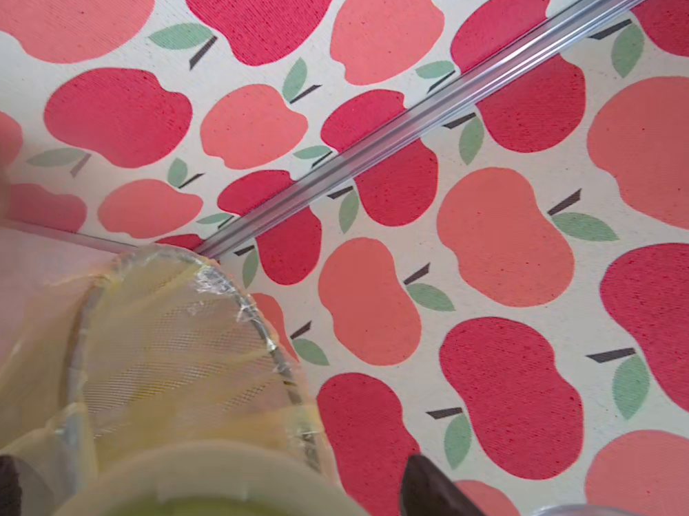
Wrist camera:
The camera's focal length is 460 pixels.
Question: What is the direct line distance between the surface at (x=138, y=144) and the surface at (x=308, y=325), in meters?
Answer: Roughly 0.41 m in a straight line.

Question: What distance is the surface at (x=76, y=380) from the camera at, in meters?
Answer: Somewhere near 0.18 m.

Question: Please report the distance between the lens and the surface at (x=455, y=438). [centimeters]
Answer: Roughly 71 cm.

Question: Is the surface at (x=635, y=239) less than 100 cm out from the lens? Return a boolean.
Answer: True

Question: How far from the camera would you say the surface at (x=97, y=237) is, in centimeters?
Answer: About 64 cm.

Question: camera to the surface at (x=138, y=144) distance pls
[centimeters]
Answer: 52 cm from the camera.

